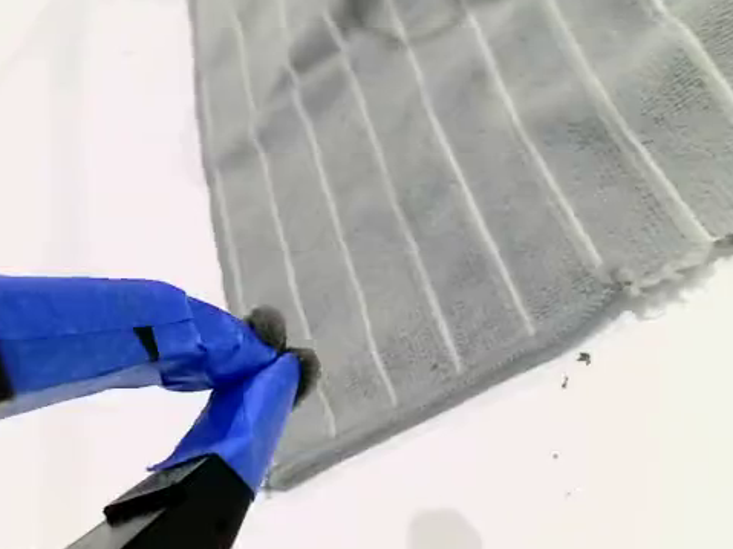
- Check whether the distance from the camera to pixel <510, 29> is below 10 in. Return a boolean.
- true
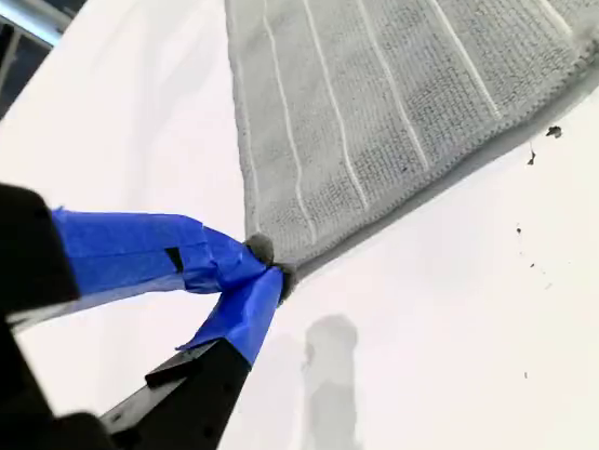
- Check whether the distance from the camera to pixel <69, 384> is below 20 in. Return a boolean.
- true
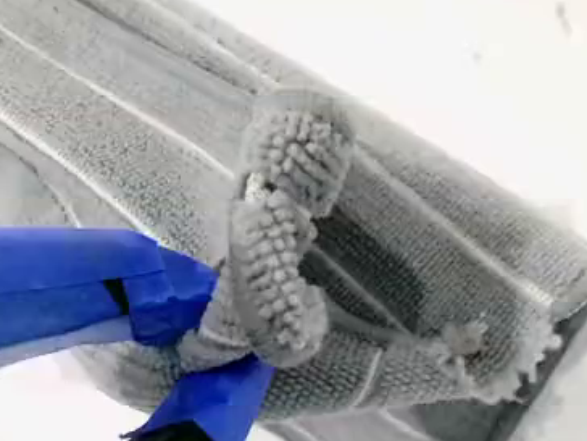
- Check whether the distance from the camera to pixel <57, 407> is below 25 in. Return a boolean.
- true
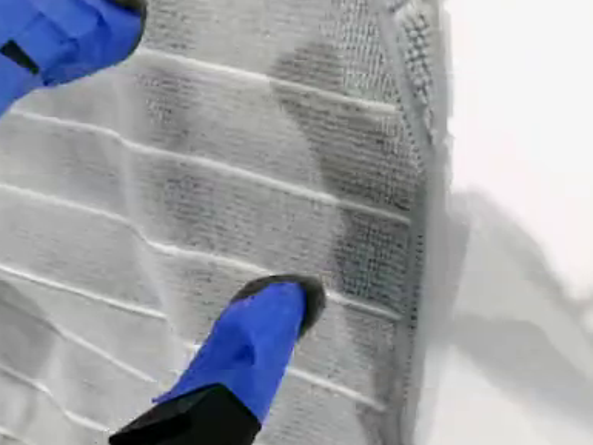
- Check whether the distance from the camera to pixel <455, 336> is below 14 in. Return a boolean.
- true
